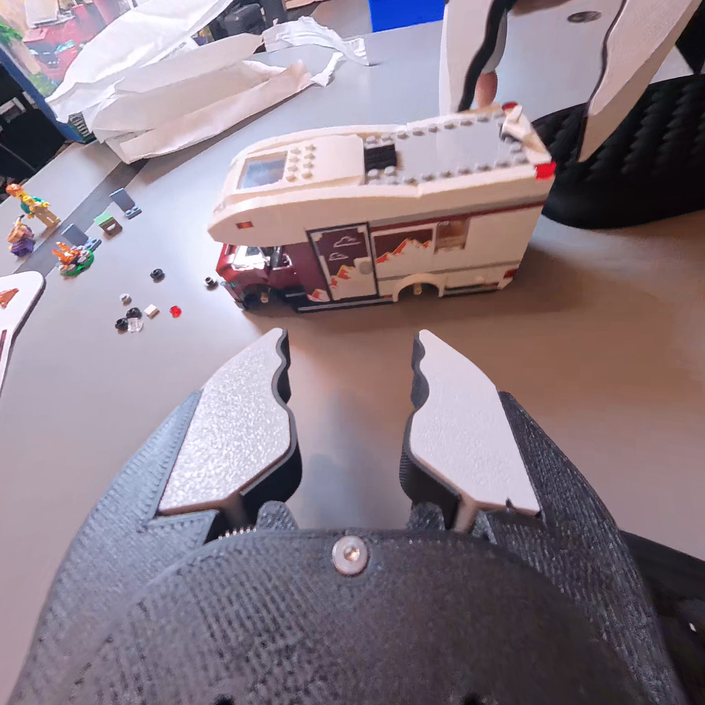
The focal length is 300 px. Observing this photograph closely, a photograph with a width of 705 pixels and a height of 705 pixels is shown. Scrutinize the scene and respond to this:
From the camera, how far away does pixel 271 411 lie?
8.3cm

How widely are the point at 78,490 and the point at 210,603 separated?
191 mm

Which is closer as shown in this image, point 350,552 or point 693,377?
point 350,552

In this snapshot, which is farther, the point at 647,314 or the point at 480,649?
the point at 647,314

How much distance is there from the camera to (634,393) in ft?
0.475

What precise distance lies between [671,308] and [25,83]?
2.383 feet

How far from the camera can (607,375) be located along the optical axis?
0.496 feet

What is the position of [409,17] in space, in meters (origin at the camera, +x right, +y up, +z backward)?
(0.097, 0.566, -0.501)

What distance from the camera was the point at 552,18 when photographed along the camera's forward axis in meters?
0.367

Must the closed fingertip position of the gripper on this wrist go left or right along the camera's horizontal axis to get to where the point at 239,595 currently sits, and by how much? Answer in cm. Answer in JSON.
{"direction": "left", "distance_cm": 1.7}

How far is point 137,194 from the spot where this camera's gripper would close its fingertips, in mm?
352

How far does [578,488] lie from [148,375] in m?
0.235

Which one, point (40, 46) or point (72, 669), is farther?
point (40, 46)

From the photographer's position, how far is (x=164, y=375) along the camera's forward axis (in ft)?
0.659

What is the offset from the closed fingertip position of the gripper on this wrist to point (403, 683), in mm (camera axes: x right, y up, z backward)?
(7, -51, 107)

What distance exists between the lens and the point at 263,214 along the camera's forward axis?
0.462 ft

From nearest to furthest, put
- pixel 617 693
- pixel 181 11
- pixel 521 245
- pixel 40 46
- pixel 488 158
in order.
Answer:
pixel 617 693 → pixel 488 158 → pixel 521 245 → pixel 181 11 → pixel 40 46

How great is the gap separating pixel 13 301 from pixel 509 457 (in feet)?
1.313

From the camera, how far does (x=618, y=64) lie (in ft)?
0.398

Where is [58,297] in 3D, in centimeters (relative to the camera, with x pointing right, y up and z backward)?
(-26.2, 4.9, -26.4)

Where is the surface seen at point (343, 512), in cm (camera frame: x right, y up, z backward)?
(-0.4, -7.7, -14.2)

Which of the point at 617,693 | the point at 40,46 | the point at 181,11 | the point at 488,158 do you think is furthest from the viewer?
the point at 40,46

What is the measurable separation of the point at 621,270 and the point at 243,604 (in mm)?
240

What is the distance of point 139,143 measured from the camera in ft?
1.092

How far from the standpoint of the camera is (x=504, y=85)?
0.311 meters

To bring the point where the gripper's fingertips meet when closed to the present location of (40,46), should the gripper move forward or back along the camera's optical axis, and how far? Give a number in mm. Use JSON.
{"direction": "forward", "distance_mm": 224}

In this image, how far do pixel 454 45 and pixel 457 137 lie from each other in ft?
0.154
